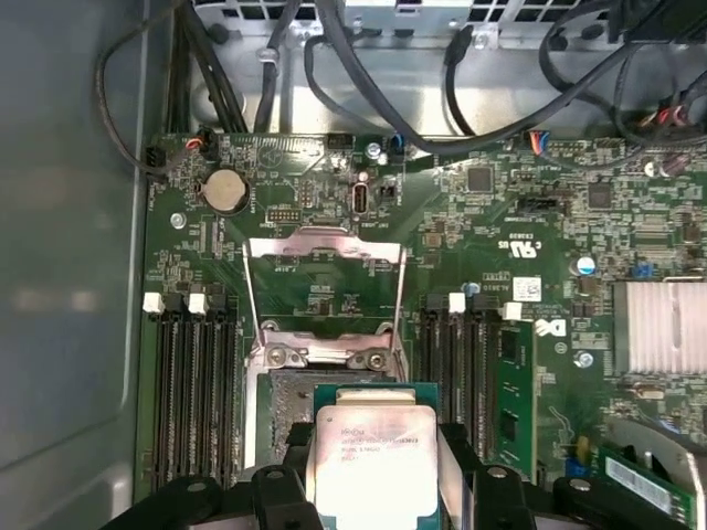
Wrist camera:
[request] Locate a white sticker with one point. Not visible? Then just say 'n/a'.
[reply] x=527, y=288
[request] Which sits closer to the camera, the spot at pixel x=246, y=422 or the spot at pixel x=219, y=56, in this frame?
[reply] The spot at pixel x=246, y=422 is the nearer one.
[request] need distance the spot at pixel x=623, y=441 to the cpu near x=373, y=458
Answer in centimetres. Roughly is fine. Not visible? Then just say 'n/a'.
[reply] It comes to 10 cm.
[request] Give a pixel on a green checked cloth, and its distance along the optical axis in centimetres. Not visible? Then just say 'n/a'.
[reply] n/a
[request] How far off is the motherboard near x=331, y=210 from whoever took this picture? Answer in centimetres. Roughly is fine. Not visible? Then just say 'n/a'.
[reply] Close to 21 cm.
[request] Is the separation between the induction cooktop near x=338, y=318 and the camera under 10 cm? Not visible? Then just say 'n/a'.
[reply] n/a
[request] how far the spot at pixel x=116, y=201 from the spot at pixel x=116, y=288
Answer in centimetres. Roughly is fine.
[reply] Around 4 cm.
